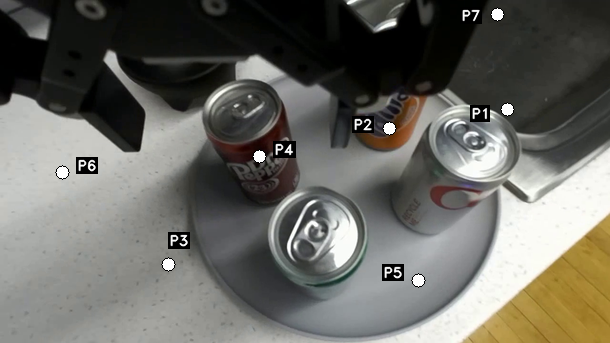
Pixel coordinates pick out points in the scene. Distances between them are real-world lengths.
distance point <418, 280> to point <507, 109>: 13.9in
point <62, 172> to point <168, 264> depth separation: 2.0in
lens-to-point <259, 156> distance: 9.3in
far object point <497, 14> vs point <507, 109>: point <497, 14>
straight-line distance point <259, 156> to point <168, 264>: 5.4in
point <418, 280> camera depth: 10.7in
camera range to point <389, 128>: 11.6in
